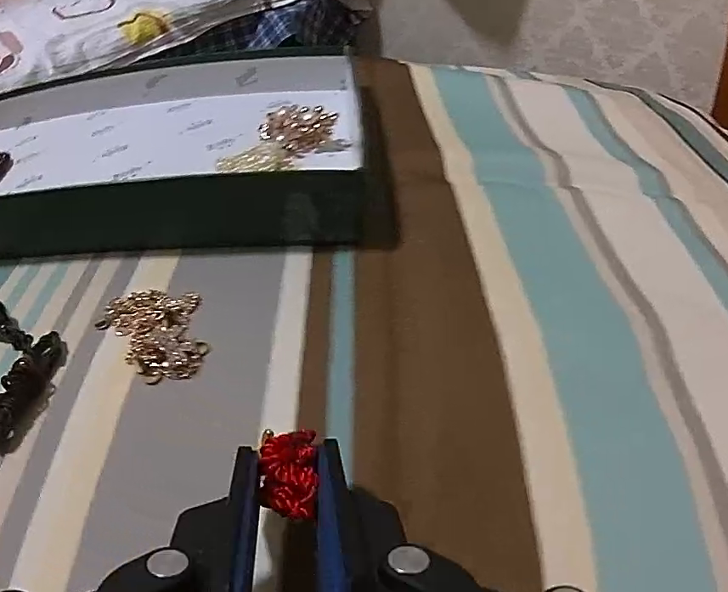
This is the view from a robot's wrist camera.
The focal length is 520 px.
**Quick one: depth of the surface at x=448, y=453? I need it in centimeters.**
14.3 cm

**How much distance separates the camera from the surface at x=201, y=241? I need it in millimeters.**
214 mm

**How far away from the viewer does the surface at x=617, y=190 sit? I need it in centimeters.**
27.1 cm

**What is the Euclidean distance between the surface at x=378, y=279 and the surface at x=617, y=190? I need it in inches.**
6.6 in

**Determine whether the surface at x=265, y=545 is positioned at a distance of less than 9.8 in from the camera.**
yes

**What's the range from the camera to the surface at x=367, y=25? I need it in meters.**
1.003 m

